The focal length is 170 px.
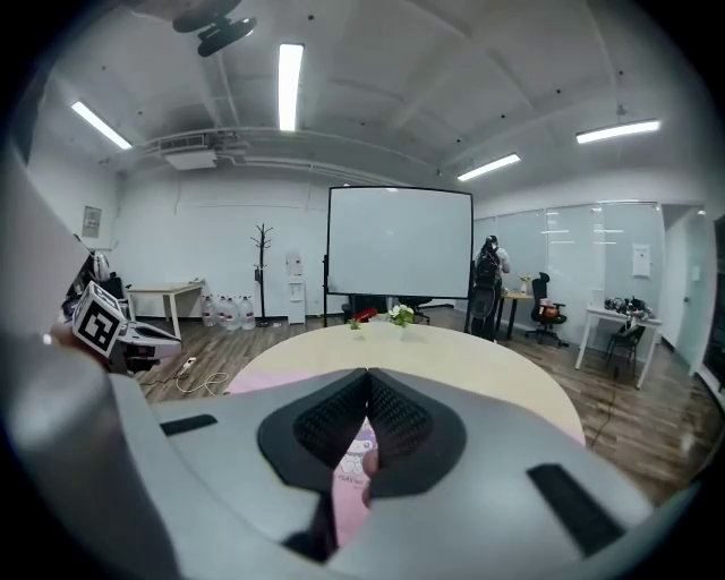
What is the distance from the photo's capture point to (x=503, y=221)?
2.987 m

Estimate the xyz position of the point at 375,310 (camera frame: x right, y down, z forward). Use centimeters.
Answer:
(7.1, 25.7, 174.8)

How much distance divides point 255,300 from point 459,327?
3.758m

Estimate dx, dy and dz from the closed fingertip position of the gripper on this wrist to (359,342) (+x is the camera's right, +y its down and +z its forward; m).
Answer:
(-0.031, 0.184, 0.586)

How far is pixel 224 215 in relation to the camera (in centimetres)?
238.6

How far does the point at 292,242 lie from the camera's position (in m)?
2.898

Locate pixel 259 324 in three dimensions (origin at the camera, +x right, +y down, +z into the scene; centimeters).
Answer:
(-188.0, 66.6, 262.8)

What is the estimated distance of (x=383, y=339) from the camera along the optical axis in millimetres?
733

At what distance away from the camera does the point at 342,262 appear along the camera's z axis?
134.1cm

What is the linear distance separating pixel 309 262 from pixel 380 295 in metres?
2.126

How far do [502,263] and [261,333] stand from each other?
3.607 metres

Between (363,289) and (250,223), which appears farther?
(250,223)

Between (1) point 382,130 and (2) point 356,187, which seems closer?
(2) point 356,187

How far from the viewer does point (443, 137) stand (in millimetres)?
2578

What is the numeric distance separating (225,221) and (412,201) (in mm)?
3147

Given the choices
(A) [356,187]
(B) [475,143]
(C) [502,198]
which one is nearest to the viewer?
(A) [356,187]

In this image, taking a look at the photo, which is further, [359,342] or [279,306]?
[279,306]

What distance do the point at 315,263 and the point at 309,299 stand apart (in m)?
0.693

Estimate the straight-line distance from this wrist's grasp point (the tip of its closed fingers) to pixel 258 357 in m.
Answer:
0.582

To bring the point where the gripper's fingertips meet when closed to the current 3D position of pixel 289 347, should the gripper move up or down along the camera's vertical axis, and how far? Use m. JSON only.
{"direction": "down", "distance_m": 0.187}

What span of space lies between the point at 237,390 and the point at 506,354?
35.88 inches

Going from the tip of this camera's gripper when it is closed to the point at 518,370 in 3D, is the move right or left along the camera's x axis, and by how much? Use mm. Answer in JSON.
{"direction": "right", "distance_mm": 507}

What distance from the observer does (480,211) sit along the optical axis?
3474mm

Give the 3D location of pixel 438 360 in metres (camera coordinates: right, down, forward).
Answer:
(0.247, 0.263, 0.549)

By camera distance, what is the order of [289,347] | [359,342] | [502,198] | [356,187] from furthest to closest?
[502,198] → [356,187] → [359,342] → [289,347]

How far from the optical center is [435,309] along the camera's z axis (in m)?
4.211

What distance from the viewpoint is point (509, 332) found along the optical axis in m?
2.299
